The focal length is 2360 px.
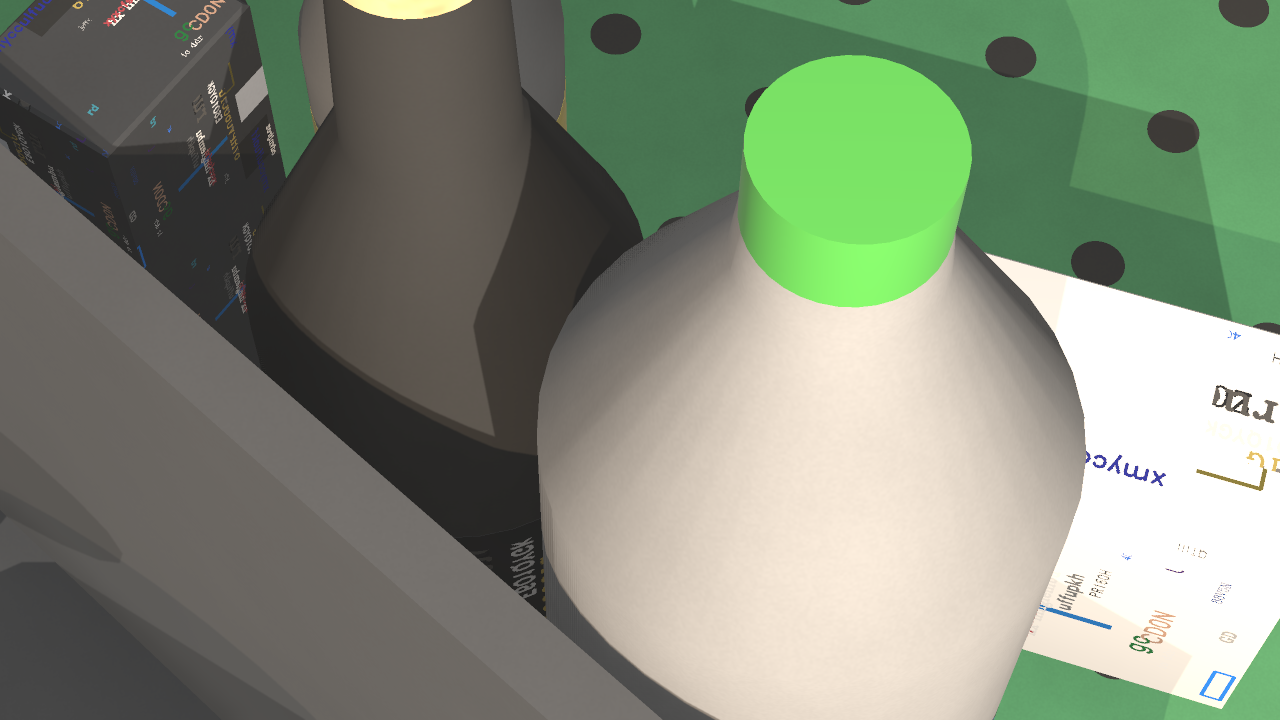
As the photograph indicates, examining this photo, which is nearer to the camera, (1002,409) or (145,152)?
(1002,409)

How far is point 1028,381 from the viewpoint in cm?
35.6

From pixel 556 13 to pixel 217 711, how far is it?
0.644 feet

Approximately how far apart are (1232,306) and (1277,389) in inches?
4.18

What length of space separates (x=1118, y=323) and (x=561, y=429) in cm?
23.5

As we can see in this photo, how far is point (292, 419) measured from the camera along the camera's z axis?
1.286ft

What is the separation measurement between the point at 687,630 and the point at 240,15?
0.567 ft

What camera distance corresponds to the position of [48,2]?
0.462m

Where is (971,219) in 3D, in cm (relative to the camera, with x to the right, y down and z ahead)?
(9.5, -4.0, 67.4)

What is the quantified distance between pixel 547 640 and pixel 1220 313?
342 mm

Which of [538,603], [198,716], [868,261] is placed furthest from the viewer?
[198,716]

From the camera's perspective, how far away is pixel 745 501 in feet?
1.122

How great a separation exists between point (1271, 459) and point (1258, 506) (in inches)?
0.51

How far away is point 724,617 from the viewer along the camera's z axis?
1.161 ft

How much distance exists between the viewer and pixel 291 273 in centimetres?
42.1

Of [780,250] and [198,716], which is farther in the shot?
[198,716]

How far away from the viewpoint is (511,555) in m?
0.470

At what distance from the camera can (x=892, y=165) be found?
30.9cm

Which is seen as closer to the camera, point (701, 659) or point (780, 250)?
point (780, 250)

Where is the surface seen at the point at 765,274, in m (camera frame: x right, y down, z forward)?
(0.017, -0.012, 0.319)

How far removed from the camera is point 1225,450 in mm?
550

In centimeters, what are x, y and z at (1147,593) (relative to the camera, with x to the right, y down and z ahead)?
(12.0, 5.5, 56.1)

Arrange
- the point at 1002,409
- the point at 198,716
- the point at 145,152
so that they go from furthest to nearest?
1. the point at 198,716
2. the point at 145,152
3. the point at 1002,409
